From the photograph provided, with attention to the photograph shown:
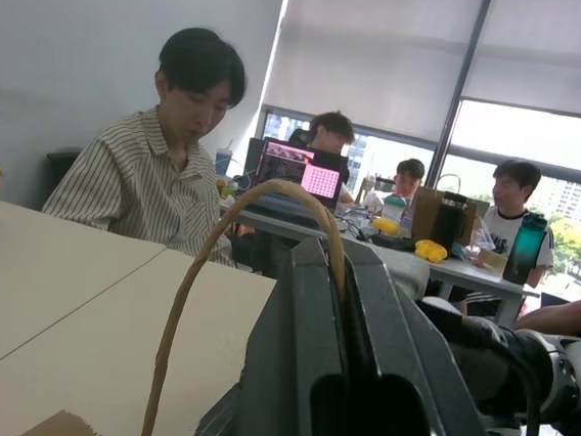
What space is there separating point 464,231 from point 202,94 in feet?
2.896

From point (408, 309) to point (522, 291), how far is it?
1.228 meters

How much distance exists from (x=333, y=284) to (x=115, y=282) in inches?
21.02

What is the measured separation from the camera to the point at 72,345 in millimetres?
386

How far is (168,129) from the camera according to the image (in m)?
0.950

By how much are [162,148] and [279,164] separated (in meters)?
0.611

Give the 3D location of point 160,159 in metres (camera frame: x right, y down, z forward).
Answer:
(-0.308, -0.138, 0.938)

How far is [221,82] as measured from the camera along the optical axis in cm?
90.4

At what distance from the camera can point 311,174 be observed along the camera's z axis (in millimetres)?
1489

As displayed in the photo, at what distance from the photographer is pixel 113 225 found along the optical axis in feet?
3.260

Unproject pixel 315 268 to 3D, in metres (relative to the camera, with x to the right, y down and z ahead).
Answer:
(0.004, 0.009, 0.074)

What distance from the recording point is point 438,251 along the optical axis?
118.8 centimetres

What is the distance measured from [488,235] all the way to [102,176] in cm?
123.2

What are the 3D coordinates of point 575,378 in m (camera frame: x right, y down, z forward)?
(0.207, 0.117, 0.296)

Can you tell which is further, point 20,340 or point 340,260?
point 20,340

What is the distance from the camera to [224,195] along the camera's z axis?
1.384m

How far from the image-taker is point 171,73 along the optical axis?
88.7cm

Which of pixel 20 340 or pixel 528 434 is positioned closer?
pixel 528 434

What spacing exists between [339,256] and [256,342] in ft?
0.073

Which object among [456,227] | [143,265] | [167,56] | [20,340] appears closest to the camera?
[20,340]

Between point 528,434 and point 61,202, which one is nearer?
point 528,434

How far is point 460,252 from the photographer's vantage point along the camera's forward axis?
4.189 ft

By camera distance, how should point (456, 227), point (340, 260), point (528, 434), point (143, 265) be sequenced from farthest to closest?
point (456, 227) → point (143, 265) → point (528, 434) → point (340, 260)
